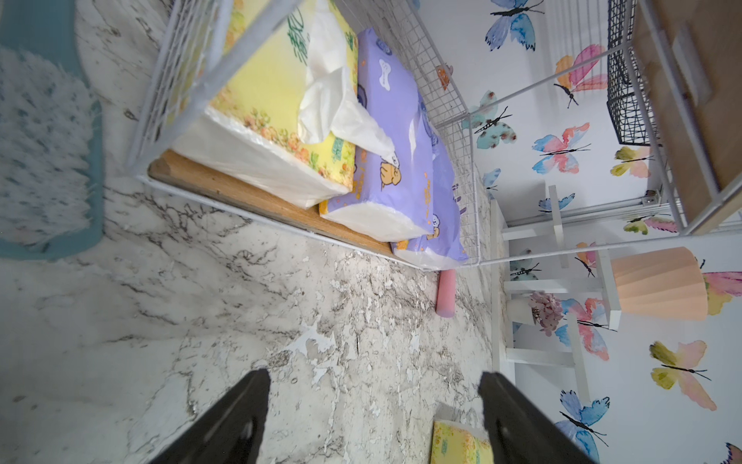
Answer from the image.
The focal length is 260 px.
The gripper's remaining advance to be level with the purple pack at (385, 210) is 4 in.
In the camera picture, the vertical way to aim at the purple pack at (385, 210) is up.
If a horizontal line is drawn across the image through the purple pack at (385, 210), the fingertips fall below it.
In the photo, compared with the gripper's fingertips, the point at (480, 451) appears lower.
